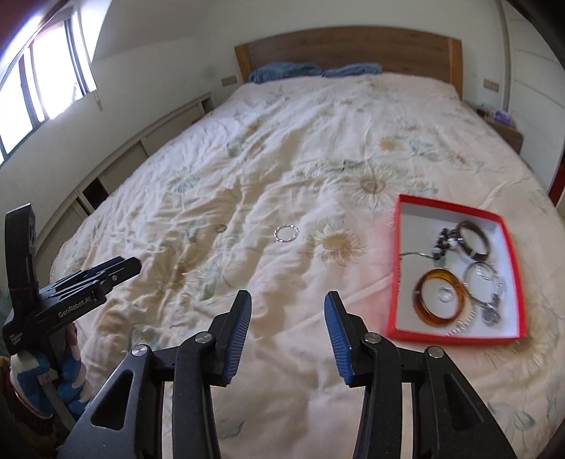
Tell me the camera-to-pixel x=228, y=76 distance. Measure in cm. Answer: 159.8
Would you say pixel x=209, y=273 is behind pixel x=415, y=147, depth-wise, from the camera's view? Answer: No.
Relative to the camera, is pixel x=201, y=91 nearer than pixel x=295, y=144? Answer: No.
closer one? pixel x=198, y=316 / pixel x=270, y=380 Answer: pixel x=270, y=380
